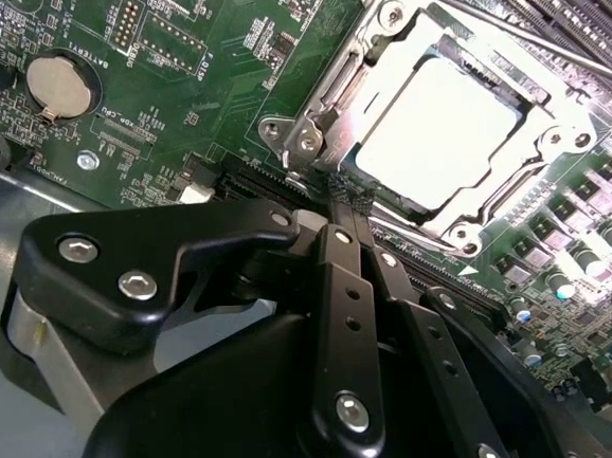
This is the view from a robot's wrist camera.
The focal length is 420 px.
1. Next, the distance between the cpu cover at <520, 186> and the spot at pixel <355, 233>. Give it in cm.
6.9 cm
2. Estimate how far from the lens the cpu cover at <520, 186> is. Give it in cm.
15.2 cm
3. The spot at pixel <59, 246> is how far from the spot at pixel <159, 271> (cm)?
1.7 cm
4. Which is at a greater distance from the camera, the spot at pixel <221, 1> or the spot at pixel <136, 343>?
The spot at pixel <221, 1>
